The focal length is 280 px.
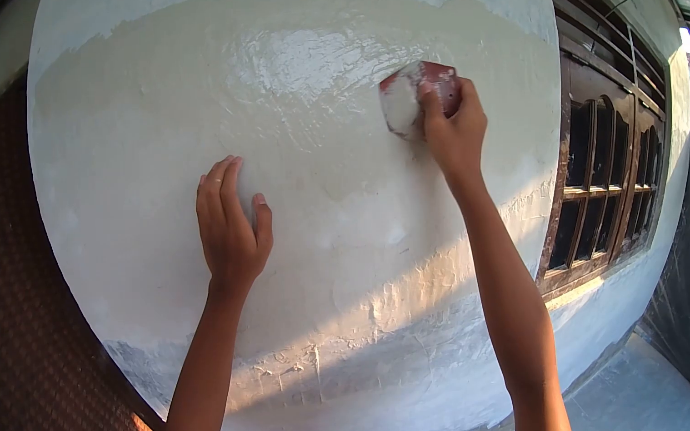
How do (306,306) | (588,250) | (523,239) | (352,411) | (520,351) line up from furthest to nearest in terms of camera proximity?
(588,250)
(352,411)
(523,239)
(306,306)
(520,351)

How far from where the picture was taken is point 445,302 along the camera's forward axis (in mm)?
452

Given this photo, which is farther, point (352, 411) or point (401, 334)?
point (352, 411)

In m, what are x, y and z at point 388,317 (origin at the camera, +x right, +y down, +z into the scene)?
(0.070, 0.168, 0.435)

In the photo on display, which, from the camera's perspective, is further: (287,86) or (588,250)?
(588,250)

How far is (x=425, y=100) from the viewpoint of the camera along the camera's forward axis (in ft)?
0.965

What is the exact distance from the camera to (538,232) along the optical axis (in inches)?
17.93

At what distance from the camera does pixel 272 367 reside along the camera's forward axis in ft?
1.395

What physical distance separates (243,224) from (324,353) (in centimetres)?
28.0

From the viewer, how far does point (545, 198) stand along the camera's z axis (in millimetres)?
431

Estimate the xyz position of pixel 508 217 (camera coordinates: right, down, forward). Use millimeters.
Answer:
(280, -1, 422)

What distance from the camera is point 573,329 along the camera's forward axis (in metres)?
0.692

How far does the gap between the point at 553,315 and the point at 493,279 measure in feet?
1.833

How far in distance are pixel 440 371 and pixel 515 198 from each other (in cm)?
40.8

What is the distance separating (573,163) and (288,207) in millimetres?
629

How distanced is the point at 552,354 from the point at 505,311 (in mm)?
87

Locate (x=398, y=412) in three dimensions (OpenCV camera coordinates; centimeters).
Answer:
(13.2, 49.8, 56.8)

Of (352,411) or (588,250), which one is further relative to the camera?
(588,250)

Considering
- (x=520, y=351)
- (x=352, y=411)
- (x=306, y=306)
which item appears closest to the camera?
(x=520, y=351)

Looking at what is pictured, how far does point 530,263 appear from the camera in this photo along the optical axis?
478 mm

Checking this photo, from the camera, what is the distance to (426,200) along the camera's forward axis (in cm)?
37.9

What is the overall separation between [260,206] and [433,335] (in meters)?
0.391

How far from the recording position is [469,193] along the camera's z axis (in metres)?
0.269
